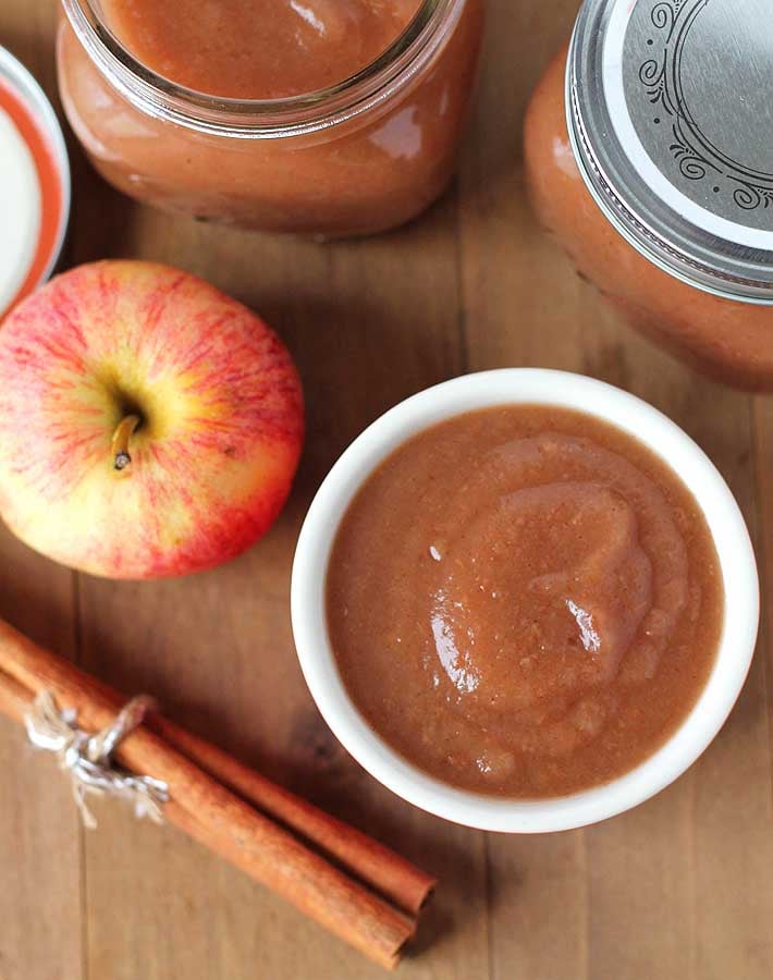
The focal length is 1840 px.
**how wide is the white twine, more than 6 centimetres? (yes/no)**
No

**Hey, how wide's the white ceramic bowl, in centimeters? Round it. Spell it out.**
Ten centimetres

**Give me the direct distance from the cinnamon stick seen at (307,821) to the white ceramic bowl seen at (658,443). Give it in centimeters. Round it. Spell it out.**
Thirteen centimetres

